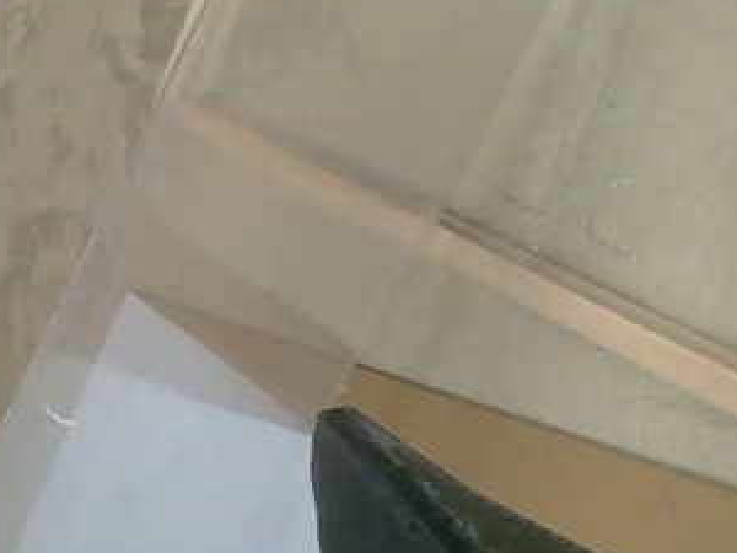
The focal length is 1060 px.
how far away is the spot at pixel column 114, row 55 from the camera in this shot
65.0 cm

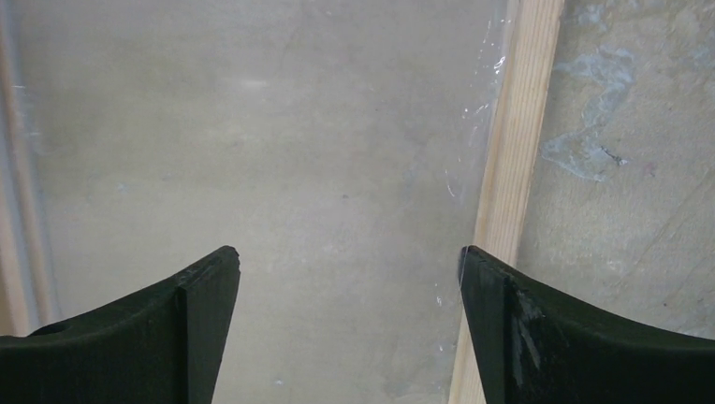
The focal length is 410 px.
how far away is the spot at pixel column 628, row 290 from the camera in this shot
20.0 cm

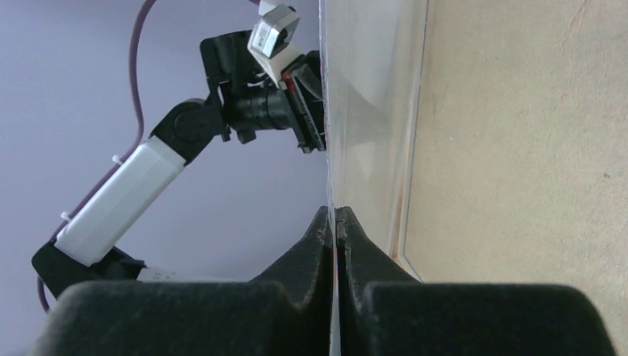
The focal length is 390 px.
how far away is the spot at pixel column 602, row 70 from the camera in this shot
18.4 cm

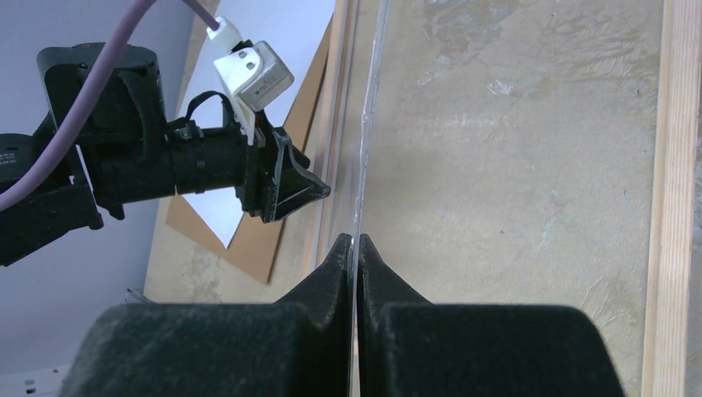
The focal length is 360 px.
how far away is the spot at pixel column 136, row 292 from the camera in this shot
71.1 cm

